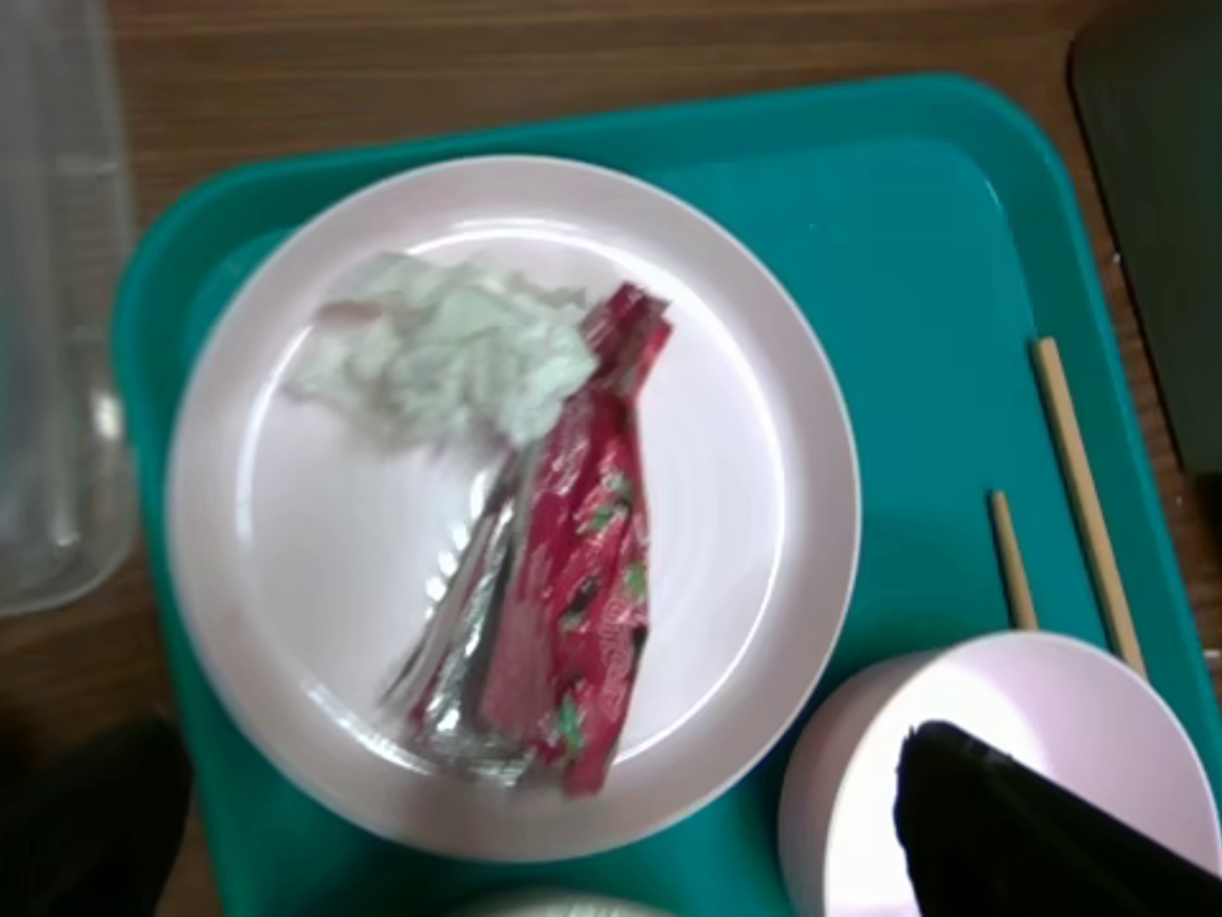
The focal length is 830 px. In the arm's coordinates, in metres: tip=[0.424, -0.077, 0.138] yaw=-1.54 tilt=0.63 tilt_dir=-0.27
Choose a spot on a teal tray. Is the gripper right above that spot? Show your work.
Teal tray: at (887, 182)
Where the gripper would land: (442, 656)
Offset right in the picture ≈ 0.149 m
Offset up in the picture ≈ 0.155 m
Picture right, in the arm's axes = (cos(yaw), sin(yaw)) = (cos(-1.54), sin(-1.54)) = (0.031, -1.000)
Picture up, in the arm's axes = (-sin(yaw), cos(yaw)) = (1.000, 0.031)
Move = offset right × picture right + offset up × picture up = 0.149 × (0.031, -1.000) + 0.155 × (1.000, 0.031) = (0.160, -0.144) m
Goal = tip + move = (0.424, -0.077) + (0.160, -0.144) = (0.584, -0.221) m
Distance to move = √(0.160² + (-0.144)²) = 0.215 m
Lined up (within 0.02 m)? 0.215 ≥ 0.02, so no
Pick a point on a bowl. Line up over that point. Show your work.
Bowl: at (1029, 689)
Where the gripper would land: (442, 656)
Offset right in the picture ≈ 0.170 m
Offset up in the picture ≈ -0.010 m
Picture right, in the arm's axes = (cos(yaw), sin(yaw)) = (cos(-1.54), sin(-1.54)) = (0.031, -1.000)
Picture up, in the arm's axes = (-sin(yaw), cos(yaw)) = (1.000, 0.031)
Move = offset right × picture right + offset up × picture up = 0.170 × (0.031, -1.000) + (-0.010) × (1.000, 0.031) = (-0.005, -0.170) m
Goal = tip + move = (0.424, -0.077) + (-0.005, -0.170) = (0.419, -0.247) m
Distance to move = √((-0.005)² + (-0.170)²) = 0.170 m
Lined up already (within 0.02 m)? 0.170 ≥ 0.02, so no
